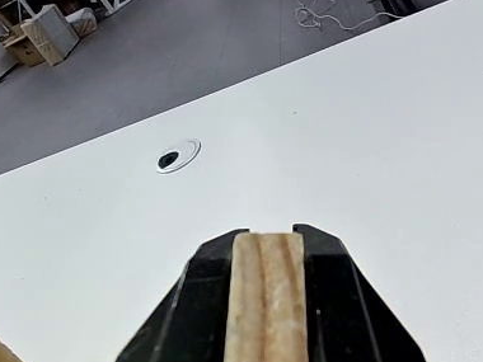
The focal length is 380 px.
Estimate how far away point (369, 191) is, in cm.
28.6
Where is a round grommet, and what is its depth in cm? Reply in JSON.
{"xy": [173, 159], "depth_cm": 44.3}
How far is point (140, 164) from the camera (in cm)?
46.7
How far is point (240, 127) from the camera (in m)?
0.429
